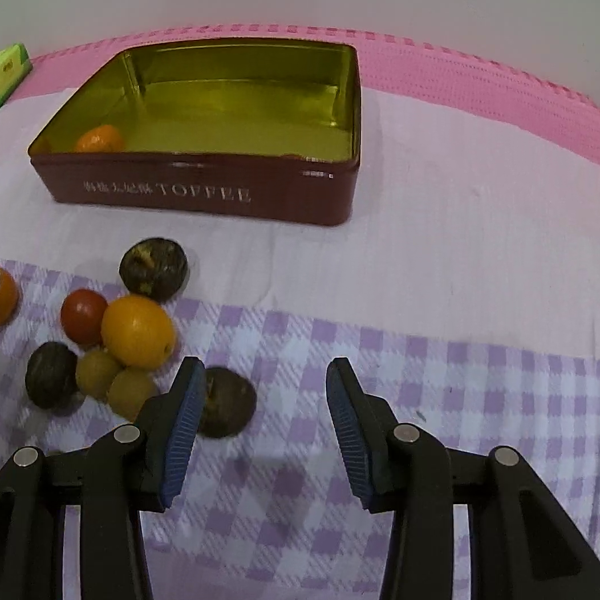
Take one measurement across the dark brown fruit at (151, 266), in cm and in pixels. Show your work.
Actual size ~ 3.8 cm
Edges: (123, 256), (187, 279)
Apparent size = sqrt((187 - 123)**2 + (279 - 256)**2) = 68 px
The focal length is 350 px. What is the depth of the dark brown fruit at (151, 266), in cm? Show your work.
Depth = focal length * actual size / apparent size = 350 * 3.8 / 68 = 19.6 cm
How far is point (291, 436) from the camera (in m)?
0.155
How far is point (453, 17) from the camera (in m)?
0.311
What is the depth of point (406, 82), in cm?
30.9
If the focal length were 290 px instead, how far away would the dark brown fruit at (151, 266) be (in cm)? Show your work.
Depth = focal length * actual size / apparent size = 290 * 3.8 / 68 = 16.2 cm
